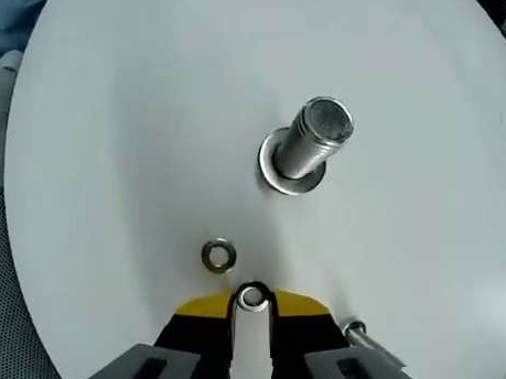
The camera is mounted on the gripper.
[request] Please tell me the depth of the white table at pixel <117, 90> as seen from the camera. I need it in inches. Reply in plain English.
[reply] From the look of it, the white table at pixel <117, 90> is 5.4 inches from the camera.
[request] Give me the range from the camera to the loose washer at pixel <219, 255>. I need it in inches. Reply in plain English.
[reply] From the lens, the loose washer at pixel <219, 255> is about 4.9 inches away.
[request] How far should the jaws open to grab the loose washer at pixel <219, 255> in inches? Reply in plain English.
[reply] The true width of the loose washer at pixel <219, 255> is 0.8 inches.
